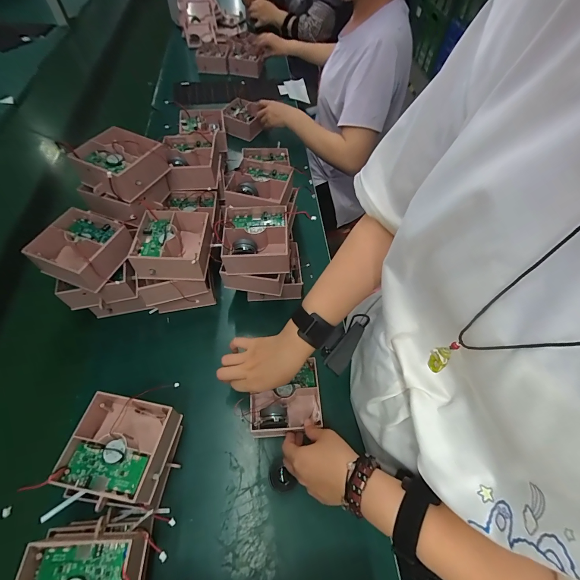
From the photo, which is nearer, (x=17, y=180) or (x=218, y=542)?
(x=218, y=542)

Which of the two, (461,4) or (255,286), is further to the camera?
(461,4)

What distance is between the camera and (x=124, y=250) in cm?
48.1

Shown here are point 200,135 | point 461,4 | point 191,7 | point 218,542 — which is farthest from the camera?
point 461,4

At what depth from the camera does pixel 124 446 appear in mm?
354

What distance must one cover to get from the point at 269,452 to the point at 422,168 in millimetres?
410

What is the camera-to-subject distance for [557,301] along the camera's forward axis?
0.161 m

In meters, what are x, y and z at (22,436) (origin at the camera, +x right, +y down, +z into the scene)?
(-0.676, 0.370, 0.764)

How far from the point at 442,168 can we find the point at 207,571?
495 mm

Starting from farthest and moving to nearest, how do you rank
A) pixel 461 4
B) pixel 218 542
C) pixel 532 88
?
pixel 461 4, pixel 218 542, pixel 532 88

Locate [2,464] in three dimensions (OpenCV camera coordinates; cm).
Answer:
(-69.8, 42.3, 73.3)

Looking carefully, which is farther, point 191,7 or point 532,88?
point 191,7

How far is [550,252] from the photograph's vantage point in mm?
164

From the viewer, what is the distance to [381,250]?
0.357m

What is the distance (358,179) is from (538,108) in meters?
0.192

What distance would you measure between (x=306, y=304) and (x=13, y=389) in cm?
82.1

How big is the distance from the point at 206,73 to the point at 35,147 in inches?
22.88

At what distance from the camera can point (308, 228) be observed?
59.3 cm

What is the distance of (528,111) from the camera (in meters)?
0.170

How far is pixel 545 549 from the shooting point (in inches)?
6.83

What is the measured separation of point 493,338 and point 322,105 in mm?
763

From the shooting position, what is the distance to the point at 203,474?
41.5 centimetres

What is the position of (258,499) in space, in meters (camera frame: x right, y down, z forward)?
(-0.042, 0.281, 0.406)
